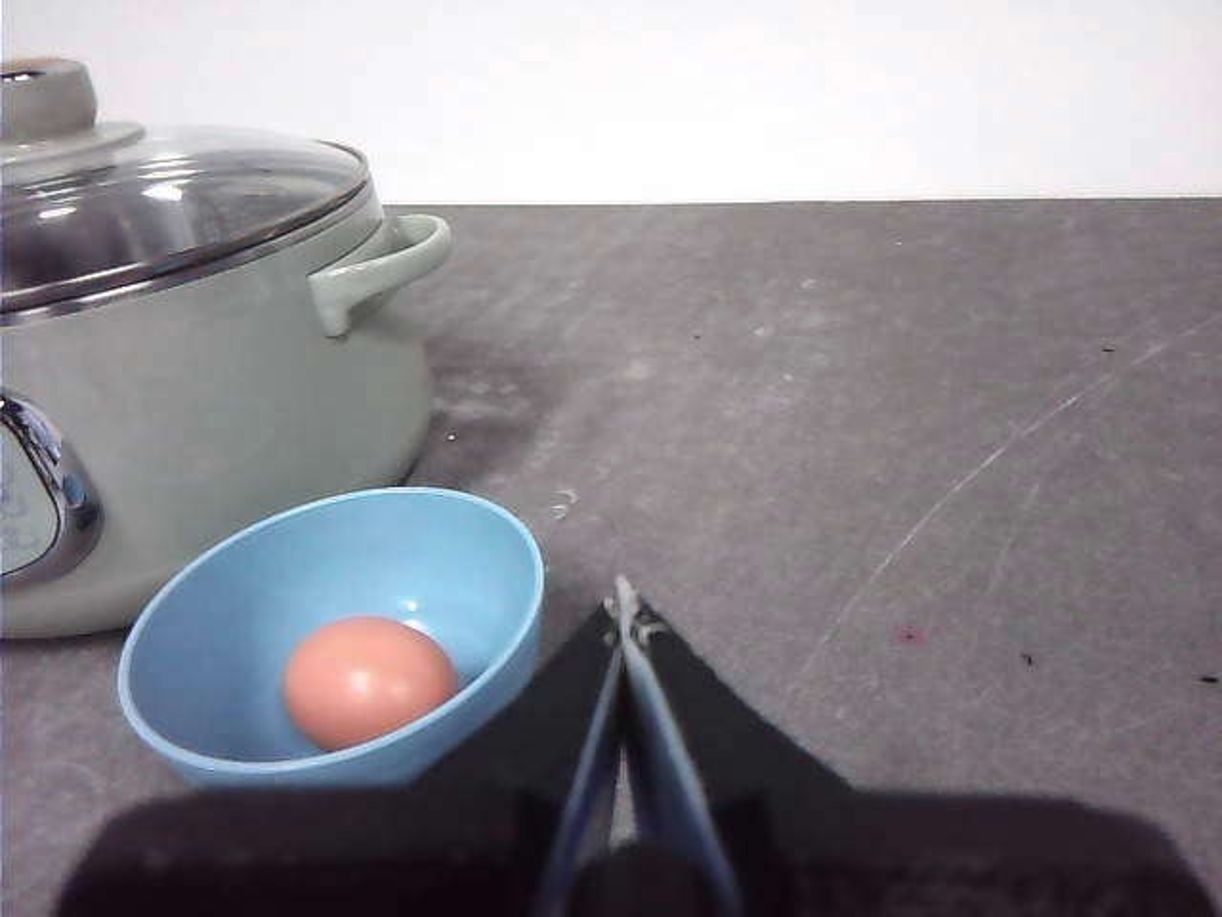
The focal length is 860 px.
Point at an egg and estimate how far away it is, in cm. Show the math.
Position in the image: (373, 681)
Endpoints: (288, 713), (435, 640)
Span in pixels = sqrt((435 - 288)^2 + (713 - 640)^2) = 164 px
Physical span ≈ 4.8 cm
Depth = focal length * physical span / span in pixels = 860 * 4.8 / 164 = 25.2 cm
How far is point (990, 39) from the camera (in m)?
0.65
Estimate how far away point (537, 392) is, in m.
0.48
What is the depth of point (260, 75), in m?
0.81
